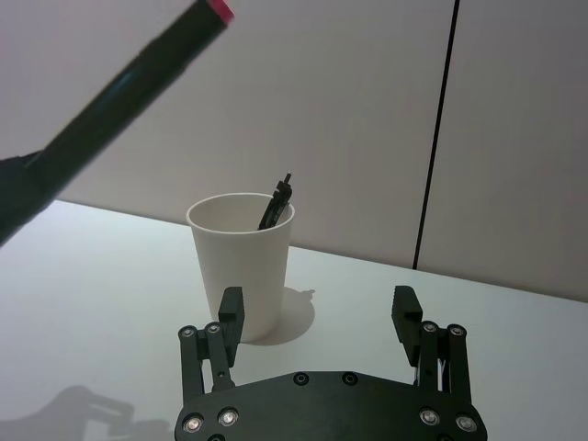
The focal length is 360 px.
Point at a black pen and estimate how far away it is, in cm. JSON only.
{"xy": [282, 193], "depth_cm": 31.2}
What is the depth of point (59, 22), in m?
0.49
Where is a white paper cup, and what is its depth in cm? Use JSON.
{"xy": [243, 256], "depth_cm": 27.0}
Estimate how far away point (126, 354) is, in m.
0.30
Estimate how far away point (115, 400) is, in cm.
26.2
